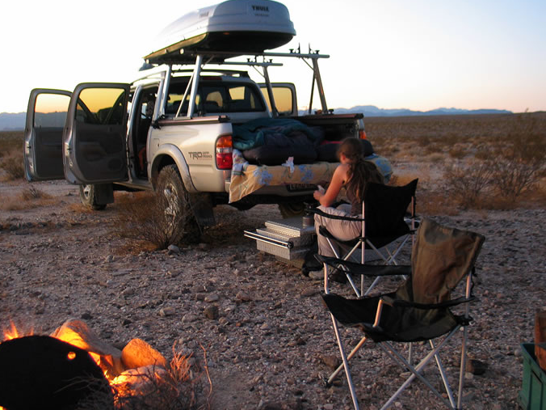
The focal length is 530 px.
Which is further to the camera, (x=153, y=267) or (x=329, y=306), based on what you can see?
(x=153, y=267)

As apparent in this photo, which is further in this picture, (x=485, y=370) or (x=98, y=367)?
(x=485, y=370)

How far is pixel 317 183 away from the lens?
5451mm

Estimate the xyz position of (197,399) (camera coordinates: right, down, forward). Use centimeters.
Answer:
(-36, 93, 252)

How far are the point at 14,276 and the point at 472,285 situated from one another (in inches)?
166

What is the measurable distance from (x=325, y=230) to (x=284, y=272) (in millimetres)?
1010

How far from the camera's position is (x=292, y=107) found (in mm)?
8331

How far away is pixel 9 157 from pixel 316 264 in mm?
20262

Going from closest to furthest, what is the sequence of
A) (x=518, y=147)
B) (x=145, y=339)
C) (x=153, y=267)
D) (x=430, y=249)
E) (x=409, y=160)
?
(x=430, y=249) < (x=145, y=339) < (x=153, y=267) < (x=518, y=147) < (x=409, y=160)

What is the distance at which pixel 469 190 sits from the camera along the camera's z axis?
357 inches

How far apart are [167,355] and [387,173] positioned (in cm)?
336

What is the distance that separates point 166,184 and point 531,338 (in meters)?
4.14

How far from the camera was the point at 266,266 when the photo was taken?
531 centimetres

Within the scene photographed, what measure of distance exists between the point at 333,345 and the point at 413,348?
1.69 ft

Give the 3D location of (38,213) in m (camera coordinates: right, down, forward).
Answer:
(-3.97, 0.15, 8.83)

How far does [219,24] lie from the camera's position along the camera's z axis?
5663 mm

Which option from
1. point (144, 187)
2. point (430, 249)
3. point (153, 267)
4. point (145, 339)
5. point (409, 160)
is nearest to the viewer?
point (430, 249)

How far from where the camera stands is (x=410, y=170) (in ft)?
52.5

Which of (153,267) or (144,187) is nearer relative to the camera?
(153,267)

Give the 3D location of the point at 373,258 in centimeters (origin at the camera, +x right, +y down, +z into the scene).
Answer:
(96, 51, 505)

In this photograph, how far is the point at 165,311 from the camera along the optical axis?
13.4 feet

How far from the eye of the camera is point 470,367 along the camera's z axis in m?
3.15

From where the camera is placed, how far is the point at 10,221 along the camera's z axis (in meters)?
7.95
